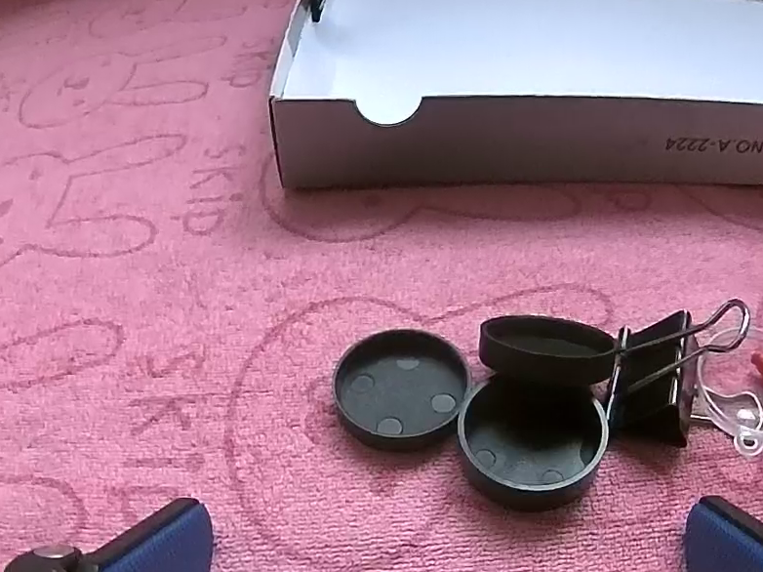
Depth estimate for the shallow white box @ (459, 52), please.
32.1 centimeters.

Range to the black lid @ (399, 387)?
18.0 centimeters.

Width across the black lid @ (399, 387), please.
3.3 centimeters.

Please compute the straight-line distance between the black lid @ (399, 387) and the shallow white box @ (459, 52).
20.1 centimeters.

